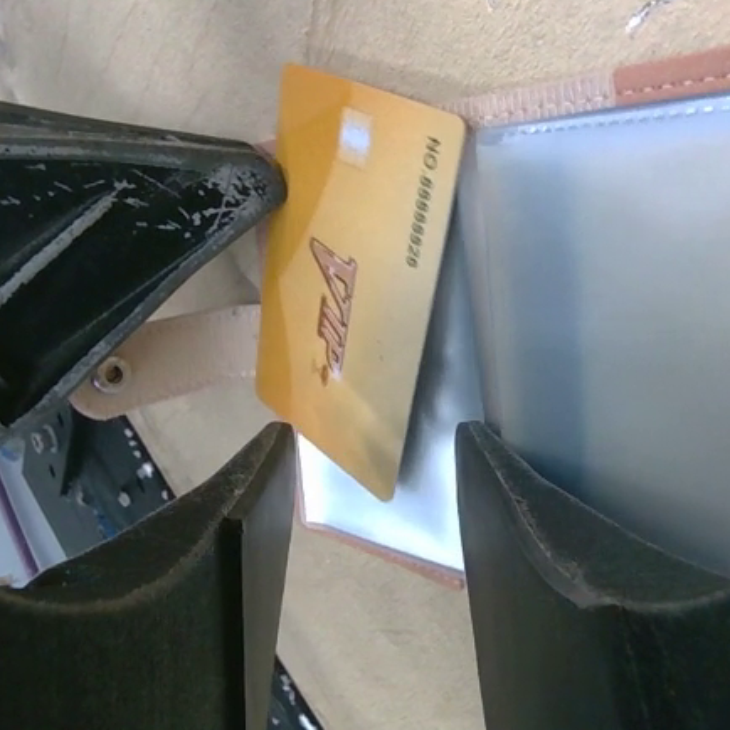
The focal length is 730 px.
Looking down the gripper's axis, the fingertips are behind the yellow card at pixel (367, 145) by 43 mm.
